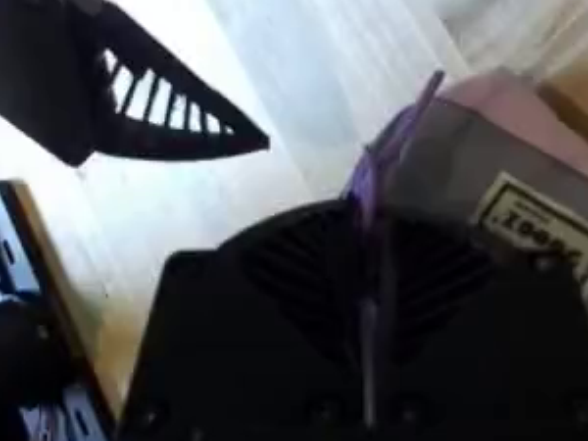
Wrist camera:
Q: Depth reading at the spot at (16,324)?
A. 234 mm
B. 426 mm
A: B
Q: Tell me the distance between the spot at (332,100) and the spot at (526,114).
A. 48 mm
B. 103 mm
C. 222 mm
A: B
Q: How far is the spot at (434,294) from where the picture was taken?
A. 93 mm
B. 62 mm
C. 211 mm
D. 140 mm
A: D
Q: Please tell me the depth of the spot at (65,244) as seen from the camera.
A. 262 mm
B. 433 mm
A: B
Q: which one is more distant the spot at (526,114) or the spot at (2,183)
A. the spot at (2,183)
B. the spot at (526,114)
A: A
